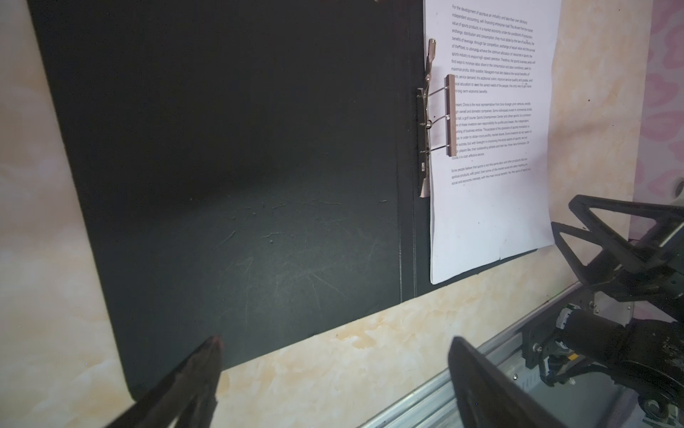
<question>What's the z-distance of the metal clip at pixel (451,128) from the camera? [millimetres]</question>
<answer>226mm</answer>
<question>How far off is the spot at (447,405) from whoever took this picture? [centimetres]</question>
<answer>31.2cm</answer>
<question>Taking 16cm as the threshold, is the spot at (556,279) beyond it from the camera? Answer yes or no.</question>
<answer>yes</answer>
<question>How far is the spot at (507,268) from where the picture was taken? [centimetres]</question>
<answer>33.1cm</answer>
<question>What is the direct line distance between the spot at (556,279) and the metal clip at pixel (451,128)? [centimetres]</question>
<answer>34.8cm</answer>
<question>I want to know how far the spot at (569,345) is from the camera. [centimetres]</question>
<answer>37.3cm</answer>
